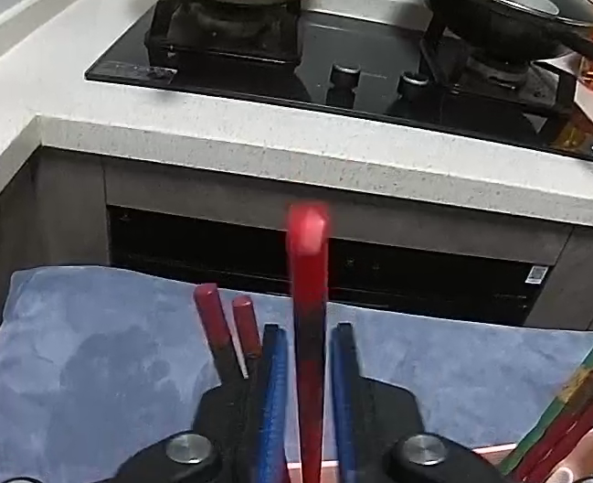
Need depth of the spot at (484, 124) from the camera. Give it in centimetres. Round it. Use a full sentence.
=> The distance between the lens and the spot at (484, 124) is 72 centimetres.
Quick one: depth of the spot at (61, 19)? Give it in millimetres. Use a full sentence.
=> The z-distance from the camera to the spot at (61, 19) is 821 millimetres.
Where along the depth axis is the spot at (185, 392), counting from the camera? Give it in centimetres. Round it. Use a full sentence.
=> The camera is separated from the spot at (185, 392) by 41 centimetres.
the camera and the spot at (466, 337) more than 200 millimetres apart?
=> Yep.
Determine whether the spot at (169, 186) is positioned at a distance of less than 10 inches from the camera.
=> Nope.
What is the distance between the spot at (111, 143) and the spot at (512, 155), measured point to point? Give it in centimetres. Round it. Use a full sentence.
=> The direct distance between the spot at (111, 143) and the spot at (512, 155) works out to 49 centimetres.
